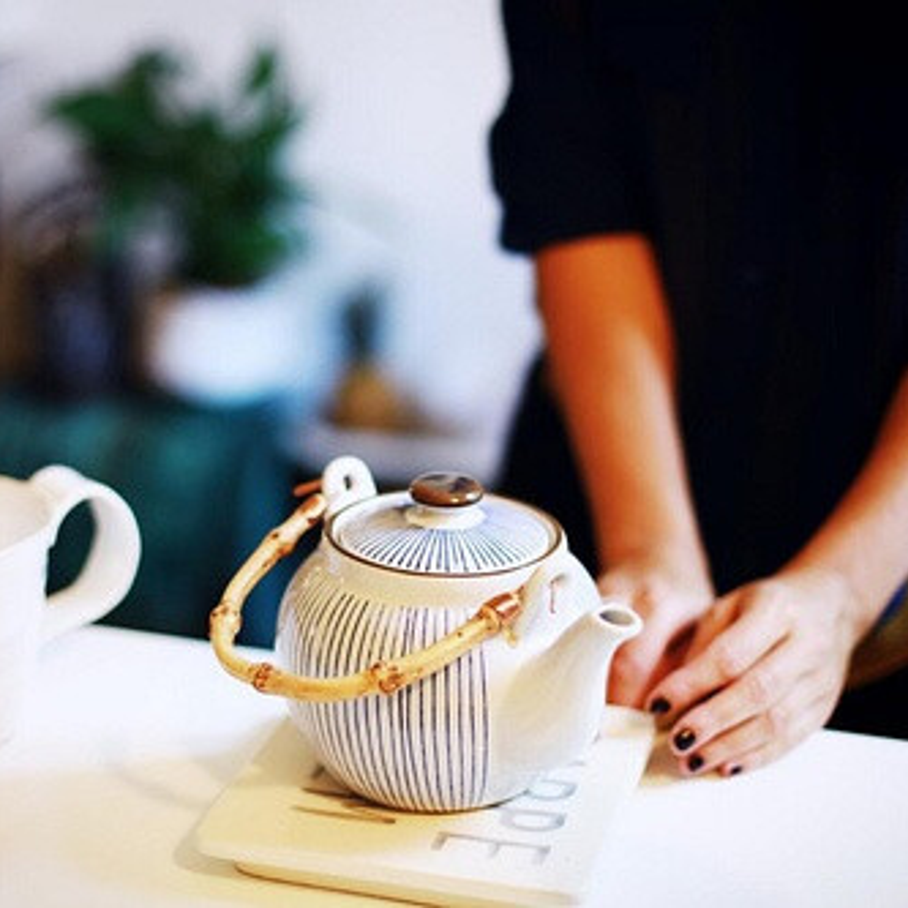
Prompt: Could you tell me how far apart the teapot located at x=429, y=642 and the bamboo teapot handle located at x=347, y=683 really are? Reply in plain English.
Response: A straight line from the teapot located at x=429, y=642 to the bamboo teapot handle located at x=347, y=683 would be 1.6 inches long.

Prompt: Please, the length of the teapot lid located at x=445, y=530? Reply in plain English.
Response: At full length, the teapot lid located at x=445, y=530 measures close to 4.2 inches.

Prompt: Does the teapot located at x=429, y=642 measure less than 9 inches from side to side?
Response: yes

